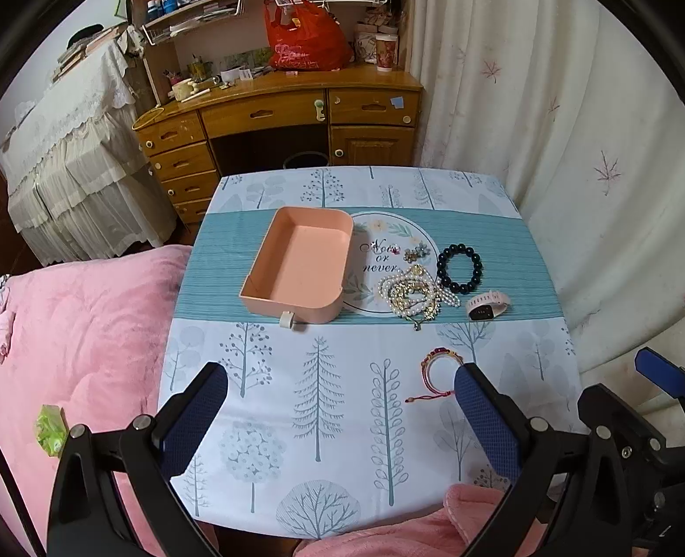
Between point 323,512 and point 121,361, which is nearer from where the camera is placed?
point 323,512

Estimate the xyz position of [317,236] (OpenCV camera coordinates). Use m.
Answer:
(-0.041, -0.071, 0.449)

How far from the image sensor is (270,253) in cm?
40.9

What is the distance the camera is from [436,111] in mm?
731

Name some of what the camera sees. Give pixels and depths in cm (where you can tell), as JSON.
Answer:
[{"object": "small flower brooch", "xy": [416, 253], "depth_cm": 42.7}, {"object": "empty pink tray", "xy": [301, 267], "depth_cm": 41.6}, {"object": "red string bracelet", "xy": [436, 375]}, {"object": "black bead bracelet", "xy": [459, 269]}, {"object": "tree-print tablecloth", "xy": [322, 400], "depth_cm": 31.0}, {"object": "pink smartwatch", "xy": [487, 304]}]

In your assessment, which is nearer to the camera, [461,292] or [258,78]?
[461,292]

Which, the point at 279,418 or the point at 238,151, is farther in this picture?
the point at 238,151

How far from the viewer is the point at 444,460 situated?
10.28 inches

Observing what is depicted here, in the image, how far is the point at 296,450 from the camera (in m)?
0.275

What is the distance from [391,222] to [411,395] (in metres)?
0.292

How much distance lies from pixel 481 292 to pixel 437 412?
0.201 meters

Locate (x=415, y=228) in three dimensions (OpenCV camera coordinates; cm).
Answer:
(12.9, -8.8, 46.0)

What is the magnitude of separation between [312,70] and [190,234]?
41.30 inches

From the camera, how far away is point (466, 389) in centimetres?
9.6

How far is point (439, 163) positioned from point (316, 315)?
0.740 m

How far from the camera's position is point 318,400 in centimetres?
31.0

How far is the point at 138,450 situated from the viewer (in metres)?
0.048

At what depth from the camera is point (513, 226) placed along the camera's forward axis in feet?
1.538
